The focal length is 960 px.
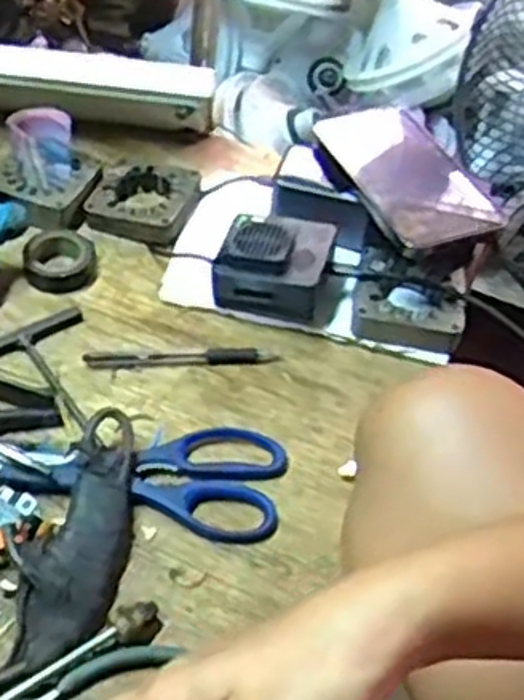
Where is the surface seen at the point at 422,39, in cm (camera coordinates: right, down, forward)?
(15.6, -30.5, 95.7)

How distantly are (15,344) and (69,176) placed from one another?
17.1cm

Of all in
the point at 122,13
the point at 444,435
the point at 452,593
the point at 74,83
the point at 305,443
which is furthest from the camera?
the point at 122,13

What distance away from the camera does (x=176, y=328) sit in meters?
0.696

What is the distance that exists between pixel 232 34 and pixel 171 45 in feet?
0.241

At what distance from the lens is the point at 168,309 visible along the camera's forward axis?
0.703 metres

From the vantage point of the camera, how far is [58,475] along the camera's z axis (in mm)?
581

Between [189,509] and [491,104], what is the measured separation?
0.551 meters

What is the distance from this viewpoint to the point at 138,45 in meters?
1.084

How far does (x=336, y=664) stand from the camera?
33.7 cm

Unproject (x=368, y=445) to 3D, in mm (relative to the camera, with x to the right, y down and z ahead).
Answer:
(58, 52, 545)

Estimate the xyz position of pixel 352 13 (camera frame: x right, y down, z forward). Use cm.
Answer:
(9.4, -35.4, 101.5)

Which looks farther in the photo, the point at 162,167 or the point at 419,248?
the point at 162,167

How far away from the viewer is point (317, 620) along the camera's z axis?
344mm

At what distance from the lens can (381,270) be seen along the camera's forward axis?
708mm

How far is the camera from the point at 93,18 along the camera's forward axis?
111.0cm

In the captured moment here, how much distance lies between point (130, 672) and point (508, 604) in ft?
0.774

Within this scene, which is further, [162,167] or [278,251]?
[162,167]

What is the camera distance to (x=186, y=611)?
55.1 cm

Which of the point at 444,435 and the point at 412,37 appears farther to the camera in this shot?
the point at 412,37

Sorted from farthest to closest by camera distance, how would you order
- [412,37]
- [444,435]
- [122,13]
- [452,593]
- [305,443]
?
1. [122,13]
2. [412,37]
3. [305,443]
4. [444,435]
5. [452,593]

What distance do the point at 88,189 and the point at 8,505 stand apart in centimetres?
29.9
